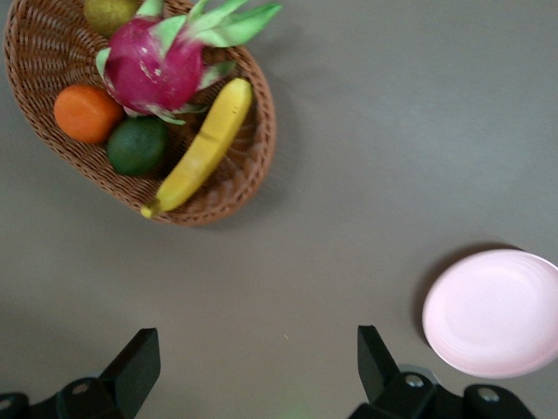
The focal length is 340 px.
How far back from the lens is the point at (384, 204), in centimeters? ~46.3 centimeters
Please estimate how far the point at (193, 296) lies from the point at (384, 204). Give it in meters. ~0.324 meters
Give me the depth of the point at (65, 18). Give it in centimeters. ~40.9 centimeters
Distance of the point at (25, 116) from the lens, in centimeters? ~41.2 centimeters
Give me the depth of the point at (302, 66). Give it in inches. ~16.8 inches
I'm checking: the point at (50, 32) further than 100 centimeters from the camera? nope
